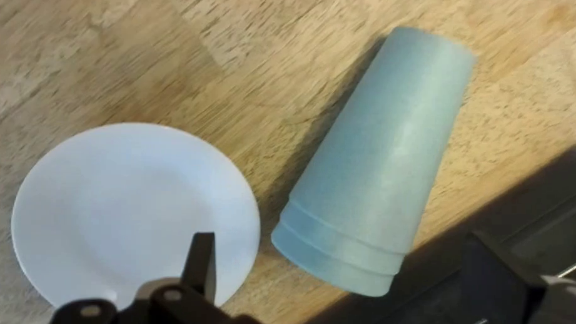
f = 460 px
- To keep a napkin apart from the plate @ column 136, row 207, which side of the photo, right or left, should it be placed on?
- right
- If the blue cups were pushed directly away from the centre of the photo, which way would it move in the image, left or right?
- right
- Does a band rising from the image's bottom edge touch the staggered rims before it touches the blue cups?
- yes
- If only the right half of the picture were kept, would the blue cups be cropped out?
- no
